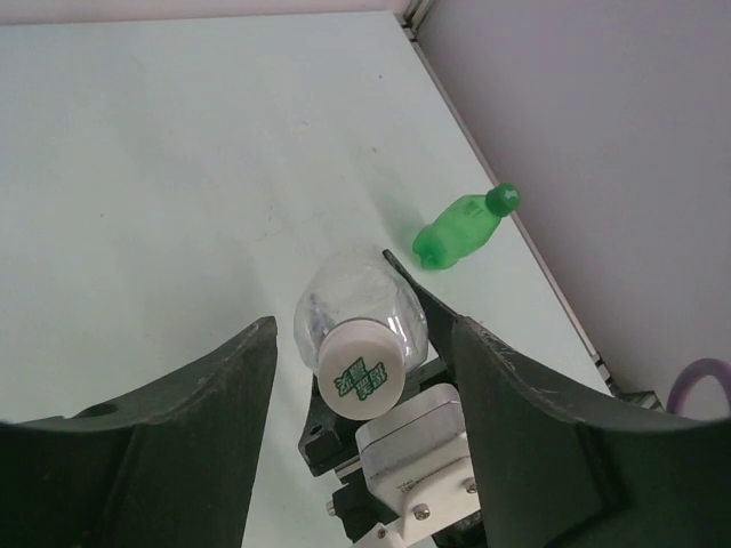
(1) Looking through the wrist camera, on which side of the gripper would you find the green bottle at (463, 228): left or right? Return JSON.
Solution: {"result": "right"}
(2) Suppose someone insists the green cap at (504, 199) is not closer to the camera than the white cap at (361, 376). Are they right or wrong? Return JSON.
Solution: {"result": "right"}
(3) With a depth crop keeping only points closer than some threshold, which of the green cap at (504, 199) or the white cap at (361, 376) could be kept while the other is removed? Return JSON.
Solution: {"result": "the white cap"}
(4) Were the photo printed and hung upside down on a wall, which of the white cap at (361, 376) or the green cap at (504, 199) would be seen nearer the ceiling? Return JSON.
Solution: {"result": "the white cap"}
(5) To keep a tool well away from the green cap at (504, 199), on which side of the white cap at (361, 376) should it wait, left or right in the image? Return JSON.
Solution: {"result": "left"}
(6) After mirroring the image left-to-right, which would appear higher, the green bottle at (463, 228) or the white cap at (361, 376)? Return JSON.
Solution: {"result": "the green bottle"}
